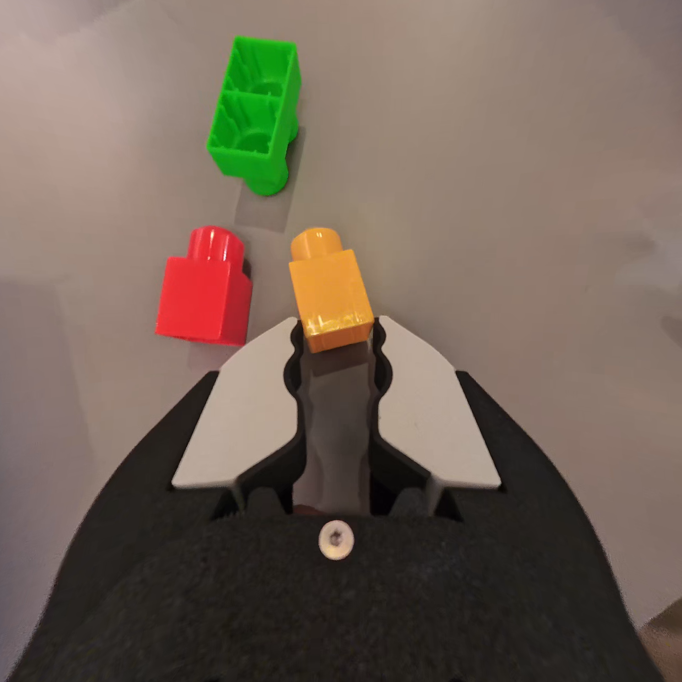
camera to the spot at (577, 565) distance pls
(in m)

0.049 meters.

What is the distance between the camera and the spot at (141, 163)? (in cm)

17.9 centimeters.

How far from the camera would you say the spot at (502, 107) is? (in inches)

6.9 inches.

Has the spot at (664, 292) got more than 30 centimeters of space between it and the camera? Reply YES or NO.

NO.

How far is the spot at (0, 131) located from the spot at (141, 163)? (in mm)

98 millimeters.

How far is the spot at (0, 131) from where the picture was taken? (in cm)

18.5 centimeters.

